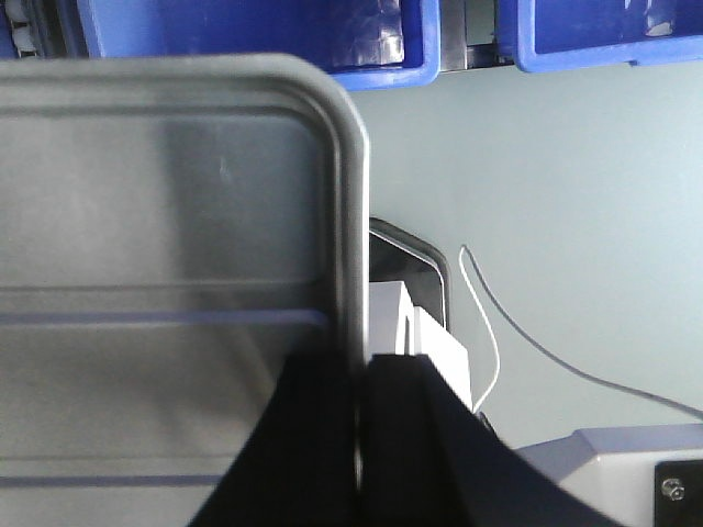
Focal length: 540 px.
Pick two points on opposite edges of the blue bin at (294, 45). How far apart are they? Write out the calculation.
Actual size ≈ 33.8 cm
Opposite edges: (87, 45), (439, 45)
Apparent size = 439 − 87 = 352 px
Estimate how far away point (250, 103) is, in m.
0.11
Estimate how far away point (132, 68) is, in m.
0.11
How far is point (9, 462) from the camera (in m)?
0.14
